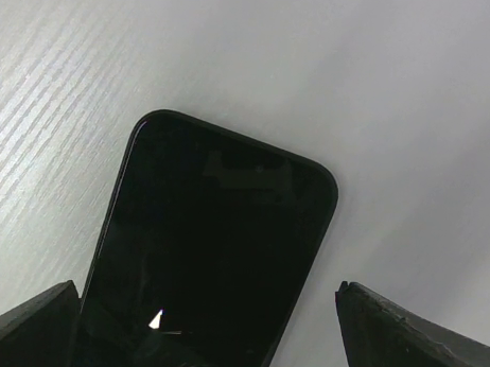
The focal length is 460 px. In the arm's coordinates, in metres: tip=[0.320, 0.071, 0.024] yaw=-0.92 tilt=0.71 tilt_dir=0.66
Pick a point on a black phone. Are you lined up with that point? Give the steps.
Black phone: pixel (222, 207)
Where the gripper would land if it went straight down: (207, 282)
Offset right in the picture ≈ 0.005 m
Offset up in the picture ≈ 0.026 m
Picture right, in the arm's axes = (cos(yaw), sin(yaw)) = (cos(-0.92), sin(-0.92)) = (0.606, -0.796)
Picture up, in the arm's axes = (-sin(yaw), cos(yaw)) = (0.796, 0.606)
Move = offset right × picture right + offset up × picture up = 0.005 × (0.606, -0.796) + 0.026 × (0.796, 0.606) = (0.024, 0.012) m
New position = tip + move = (0.320, 0.071) + (0.024, 0.012) = (0.344, 0.083) m
Distance to move = √(0.024² + 0.012²) = 0.027 m
Lined up (within 0.02 m)? 0.027 ≥ 0.02, so no
